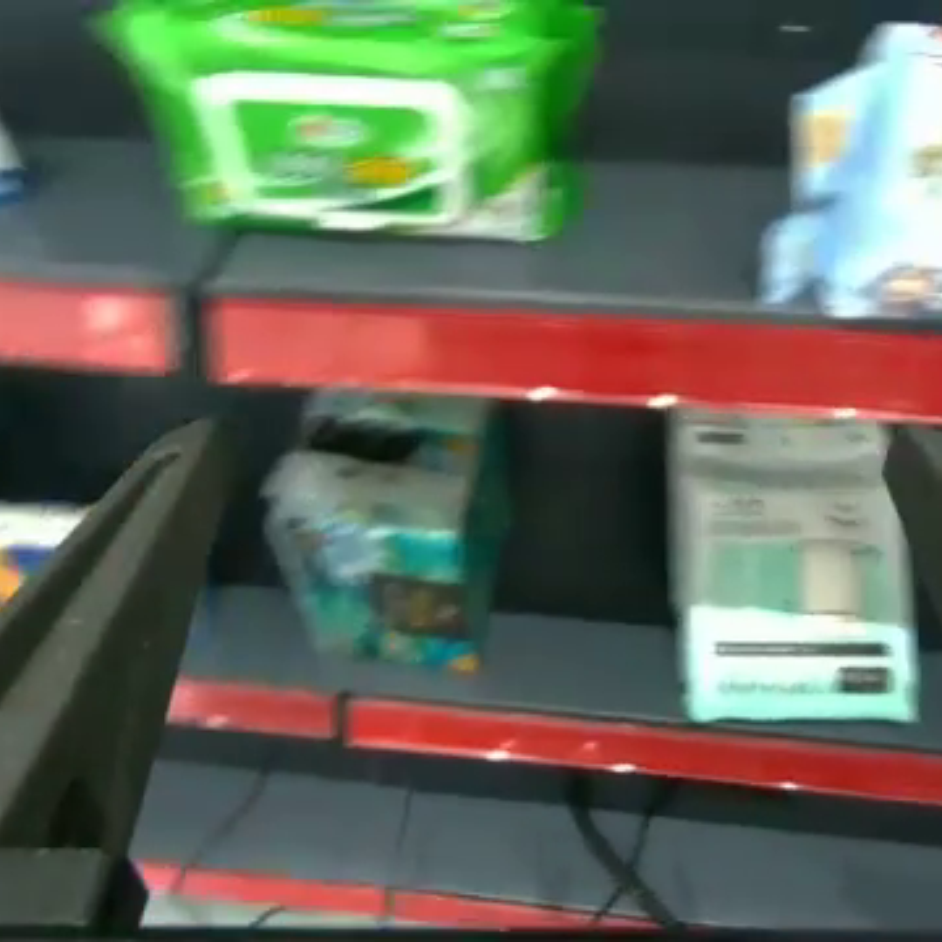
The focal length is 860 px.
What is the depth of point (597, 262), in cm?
40.8
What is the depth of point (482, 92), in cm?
35.7
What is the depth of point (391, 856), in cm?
92.3
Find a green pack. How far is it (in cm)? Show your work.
Location: (357, 116)
Edges: (155, 120), (566, 120)
Size in pixels = 566 - 155 = 411 px
Actual size ≈ 18.7 cm
Distance = focal length · actual size / size in pixels = 860 · 18.7 / 411 = 39.1 cm
